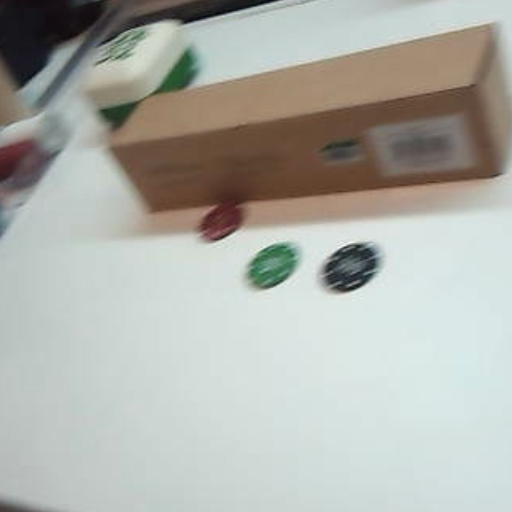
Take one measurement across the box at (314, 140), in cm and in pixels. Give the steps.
True size ≈ 9.1 cm
Edges: (299, 66), (325, 193)
Size in pixels = √((325 − 299)² + (193 − 66)²) = 130 px
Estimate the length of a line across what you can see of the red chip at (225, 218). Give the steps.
True size ≈ 3.5 cm
Edges: (200, 233), (240, 210)
Size in pixels = √((240 − 200)² + (233 − 210)²) = 46 px
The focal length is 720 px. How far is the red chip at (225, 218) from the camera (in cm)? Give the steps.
Distance from the camera = focal length × true size / size in pixels = 720 × 3.5 / 46 = 54.8 cm
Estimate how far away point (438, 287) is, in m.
0.407
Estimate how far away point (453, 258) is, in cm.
41.6
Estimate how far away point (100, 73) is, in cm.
69.1
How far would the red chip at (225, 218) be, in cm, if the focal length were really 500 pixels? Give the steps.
Distance from the camera = focal length × true size / size in pixels = 500 × 3.5 / 46 = 38.0 cm
